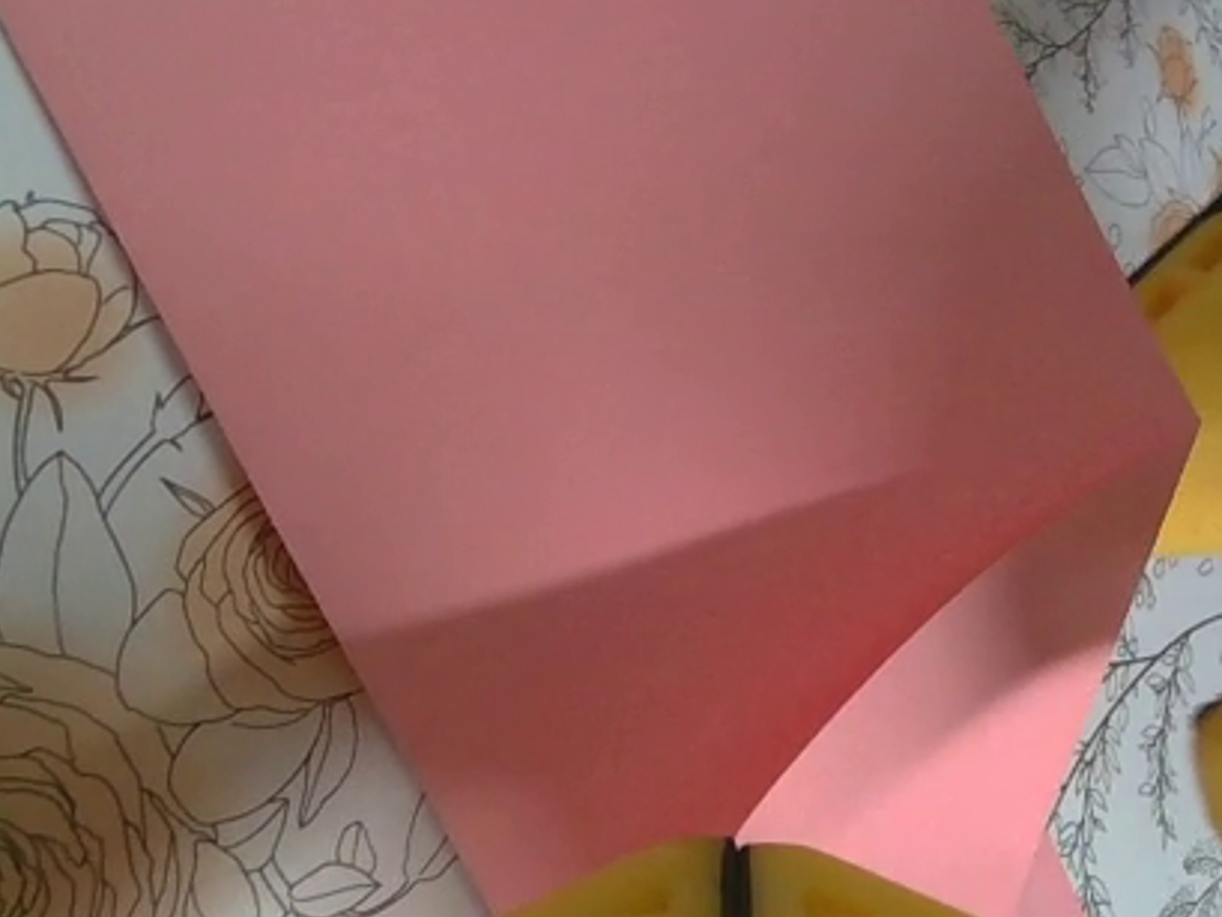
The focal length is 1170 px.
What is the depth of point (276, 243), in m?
0.126
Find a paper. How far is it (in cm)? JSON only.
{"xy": [613, 297], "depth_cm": 13.1}
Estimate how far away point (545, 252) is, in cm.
13.1
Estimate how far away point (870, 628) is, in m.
0.132
